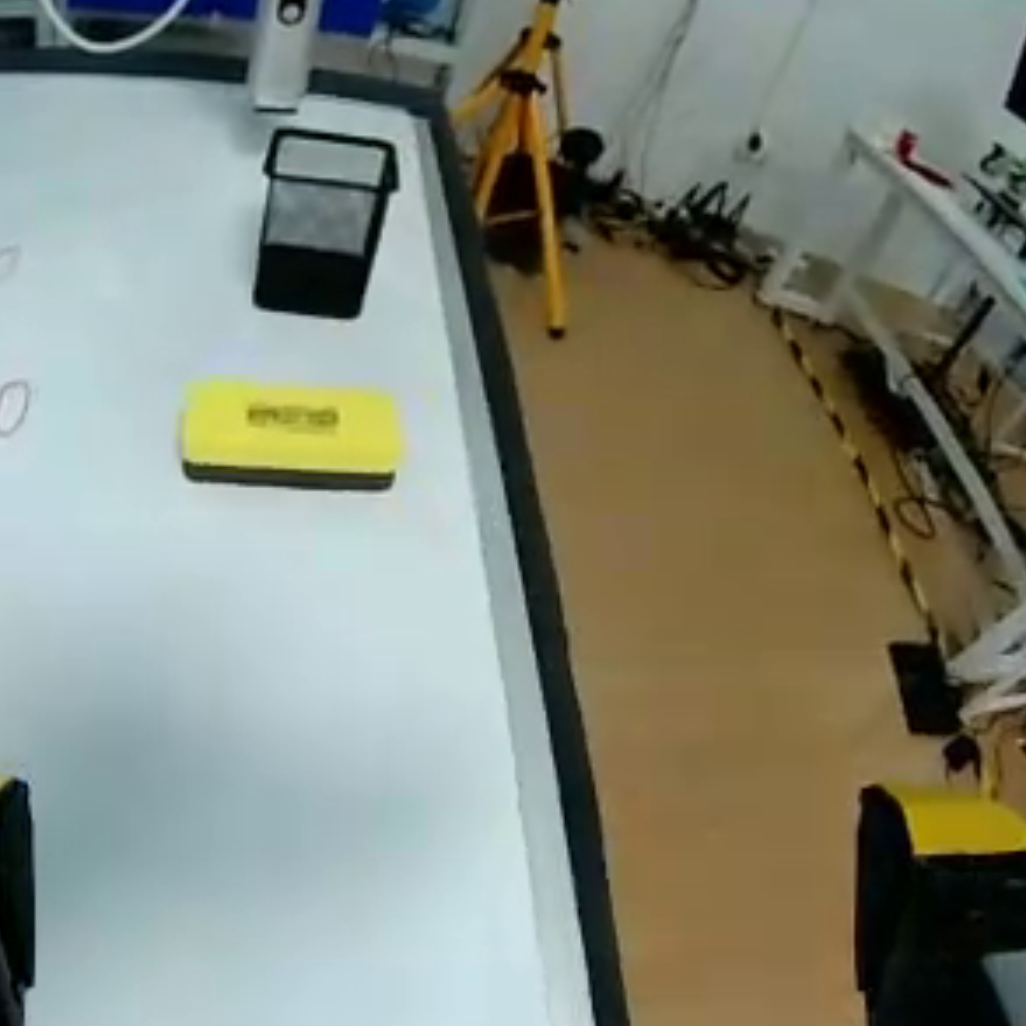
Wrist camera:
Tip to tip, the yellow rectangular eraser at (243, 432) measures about 10.7 centimeters.
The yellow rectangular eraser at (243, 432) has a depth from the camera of 34.6 centimeters.
